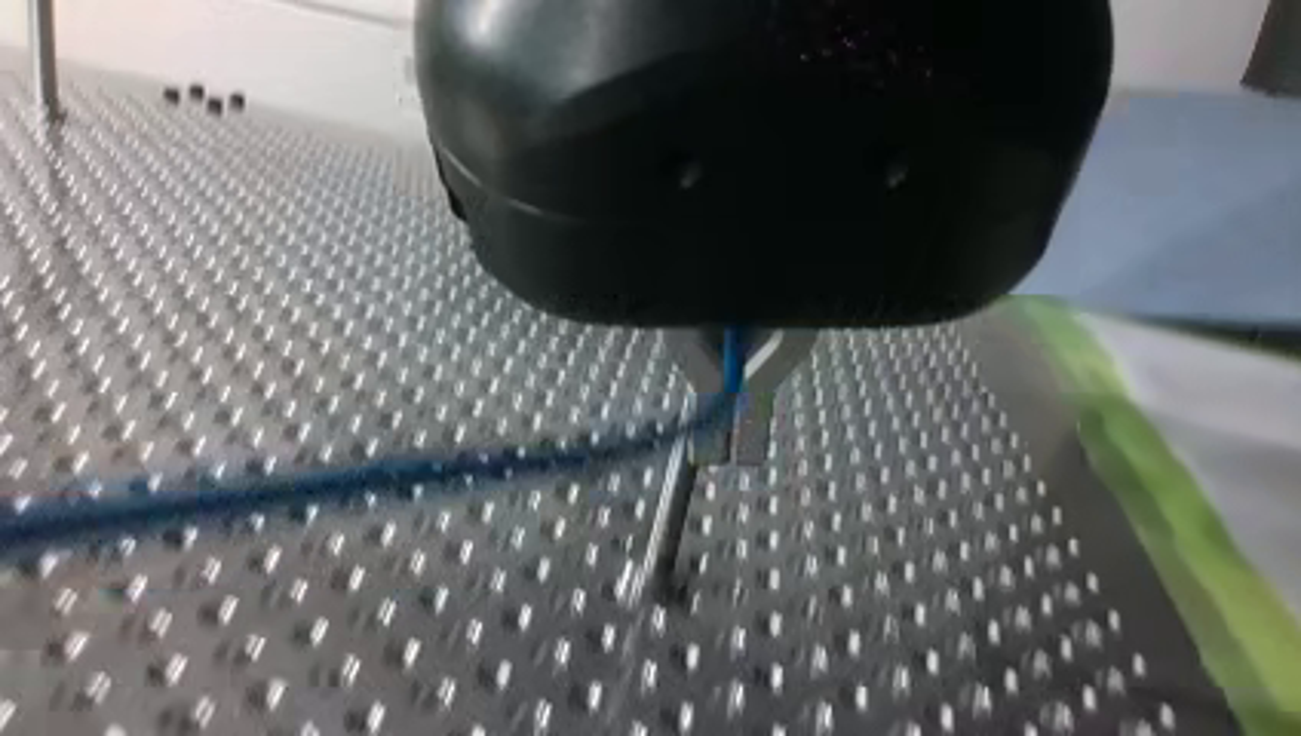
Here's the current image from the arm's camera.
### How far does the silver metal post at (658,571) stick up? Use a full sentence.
As it sits, the silver metal post at (658,571) is 3.6 cm tall.

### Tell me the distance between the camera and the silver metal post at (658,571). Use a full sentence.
In this image, the depth of the silver metal post at (658,571) is roughly 23.8 cm.

